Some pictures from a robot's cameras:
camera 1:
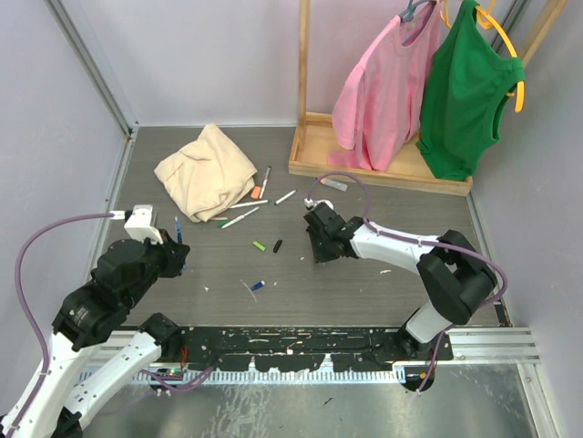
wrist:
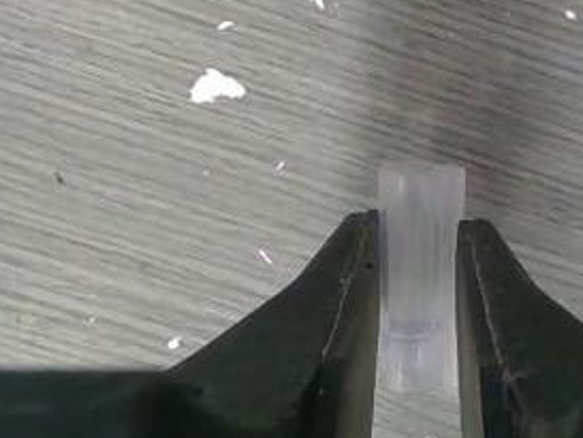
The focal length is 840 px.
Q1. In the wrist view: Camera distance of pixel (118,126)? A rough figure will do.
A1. around 17 cm

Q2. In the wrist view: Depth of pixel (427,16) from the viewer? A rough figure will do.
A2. around 15 cm

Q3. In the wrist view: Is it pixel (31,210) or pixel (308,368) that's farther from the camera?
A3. pixel (31,210)

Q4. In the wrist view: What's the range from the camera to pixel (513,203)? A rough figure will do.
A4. around 16 cm

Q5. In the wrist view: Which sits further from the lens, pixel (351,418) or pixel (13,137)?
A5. pixel (13,137)

